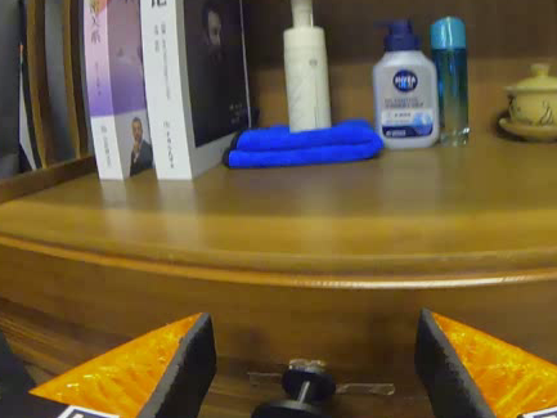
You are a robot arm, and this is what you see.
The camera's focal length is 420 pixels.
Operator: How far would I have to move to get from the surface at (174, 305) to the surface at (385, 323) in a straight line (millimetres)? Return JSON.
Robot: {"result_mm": 101}
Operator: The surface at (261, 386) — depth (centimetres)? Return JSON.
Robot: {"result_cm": 20.6}
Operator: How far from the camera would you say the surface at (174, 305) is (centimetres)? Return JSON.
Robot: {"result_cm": 20.2}
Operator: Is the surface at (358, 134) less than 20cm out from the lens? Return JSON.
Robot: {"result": false}
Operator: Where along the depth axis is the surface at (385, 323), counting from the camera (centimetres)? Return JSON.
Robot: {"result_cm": 17.2}
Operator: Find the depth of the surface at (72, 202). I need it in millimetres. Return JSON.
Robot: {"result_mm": 295}
